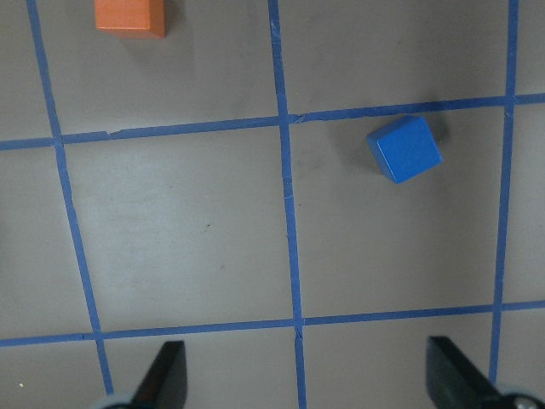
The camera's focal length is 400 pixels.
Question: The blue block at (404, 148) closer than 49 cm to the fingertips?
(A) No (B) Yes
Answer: (B) Yes

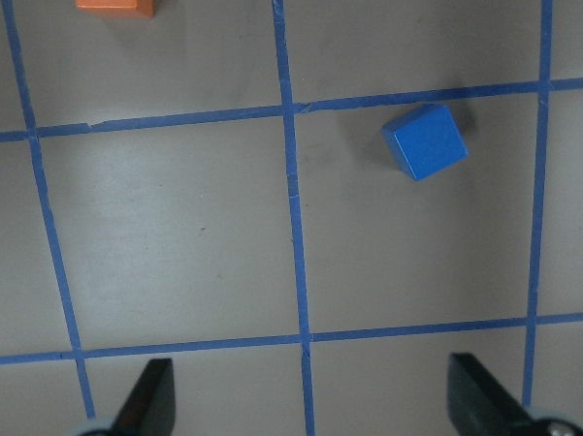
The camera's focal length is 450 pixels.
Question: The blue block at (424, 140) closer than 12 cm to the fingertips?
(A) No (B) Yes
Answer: (A) No

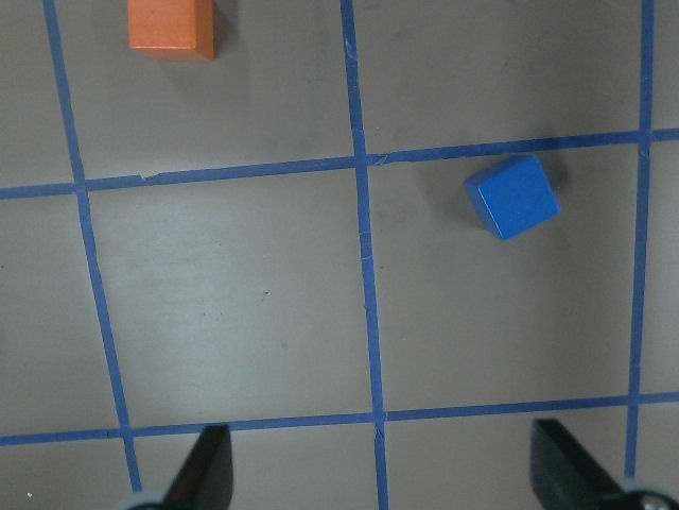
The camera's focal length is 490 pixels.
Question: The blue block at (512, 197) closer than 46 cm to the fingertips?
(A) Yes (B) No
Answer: (A) Yes

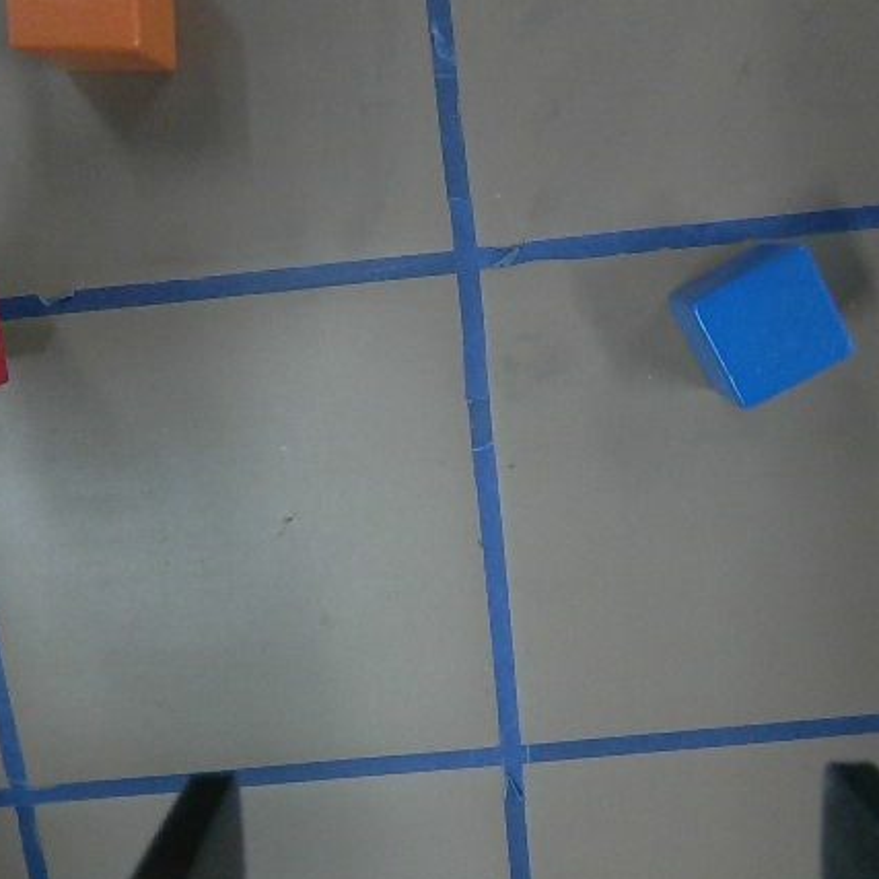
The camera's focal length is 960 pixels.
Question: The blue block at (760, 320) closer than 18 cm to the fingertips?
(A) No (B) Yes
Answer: (A) No

